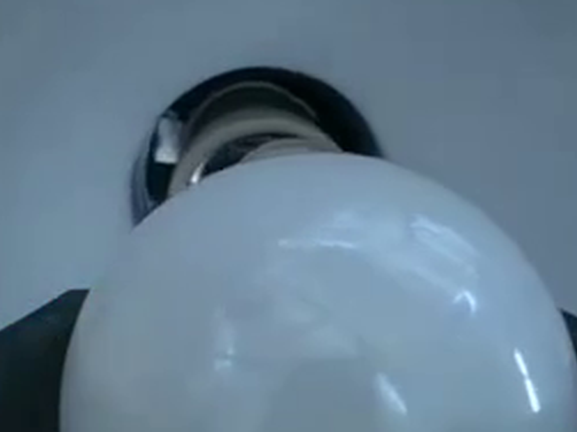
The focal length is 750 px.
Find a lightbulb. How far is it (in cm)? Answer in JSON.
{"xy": [322, 375], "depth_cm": 7.2}
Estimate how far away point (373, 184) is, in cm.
8.1
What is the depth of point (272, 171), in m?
0.082
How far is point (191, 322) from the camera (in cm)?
7.4
